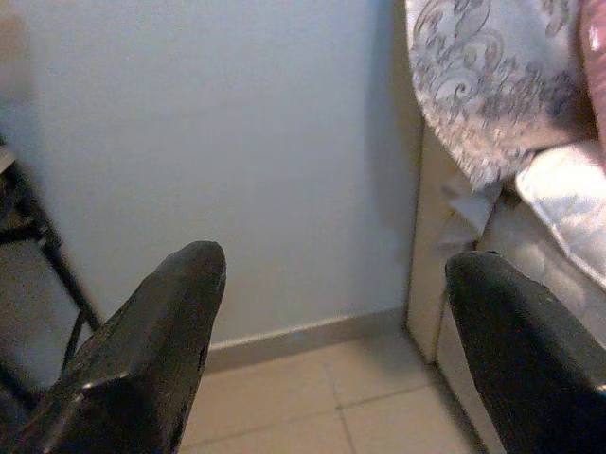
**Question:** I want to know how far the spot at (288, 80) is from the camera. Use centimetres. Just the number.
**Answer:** 72.4

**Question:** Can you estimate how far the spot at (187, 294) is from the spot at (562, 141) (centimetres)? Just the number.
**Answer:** 72.5

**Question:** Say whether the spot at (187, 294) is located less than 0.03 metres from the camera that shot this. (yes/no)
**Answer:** No

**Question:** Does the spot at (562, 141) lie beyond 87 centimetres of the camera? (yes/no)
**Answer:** No

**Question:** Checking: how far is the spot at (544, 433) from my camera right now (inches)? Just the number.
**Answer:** 2.5

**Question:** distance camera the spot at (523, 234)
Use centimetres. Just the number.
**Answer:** 60.6

